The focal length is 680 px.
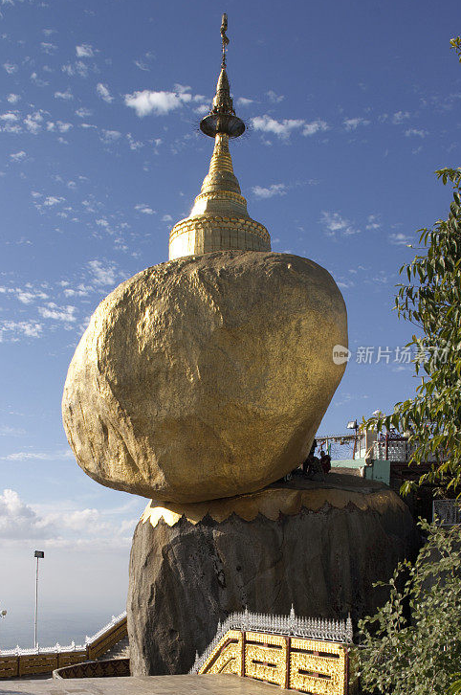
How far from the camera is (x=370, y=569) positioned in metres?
15.6

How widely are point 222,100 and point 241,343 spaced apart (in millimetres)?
15662

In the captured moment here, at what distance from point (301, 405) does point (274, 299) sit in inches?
89.4

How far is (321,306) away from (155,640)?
26.5 ft

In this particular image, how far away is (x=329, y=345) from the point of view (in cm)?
1435

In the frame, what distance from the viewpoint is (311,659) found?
10355mm

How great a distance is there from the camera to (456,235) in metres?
7.44

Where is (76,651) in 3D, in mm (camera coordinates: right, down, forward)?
(-4949, 9728, 21676)

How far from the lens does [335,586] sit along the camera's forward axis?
48.9 ft

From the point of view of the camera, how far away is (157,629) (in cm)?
1476

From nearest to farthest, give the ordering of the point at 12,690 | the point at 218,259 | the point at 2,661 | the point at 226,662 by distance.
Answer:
the point at 12,690 → the point at 226,662 → the point at 218,259 → the point at 2,661

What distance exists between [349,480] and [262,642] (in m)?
7.11

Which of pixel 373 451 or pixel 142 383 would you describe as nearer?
pixel 142 383

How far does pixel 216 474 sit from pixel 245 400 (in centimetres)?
172

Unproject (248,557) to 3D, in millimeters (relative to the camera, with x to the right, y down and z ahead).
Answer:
(371, 4414, 14255)

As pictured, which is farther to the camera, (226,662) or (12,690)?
(226,662)

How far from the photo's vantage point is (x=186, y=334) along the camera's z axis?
13.9 metres

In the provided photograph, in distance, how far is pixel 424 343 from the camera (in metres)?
7.61

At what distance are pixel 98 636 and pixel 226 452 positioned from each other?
12264 millimetres

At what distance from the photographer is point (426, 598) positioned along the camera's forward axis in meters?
7.02

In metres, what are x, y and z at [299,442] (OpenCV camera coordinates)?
(1.50, 2.07, 14.74)

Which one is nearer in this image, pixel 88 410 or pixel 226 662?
pixel 226 662

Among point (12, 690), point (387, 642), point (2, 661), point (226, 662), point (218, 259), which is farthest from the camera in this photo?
point (2, 661)
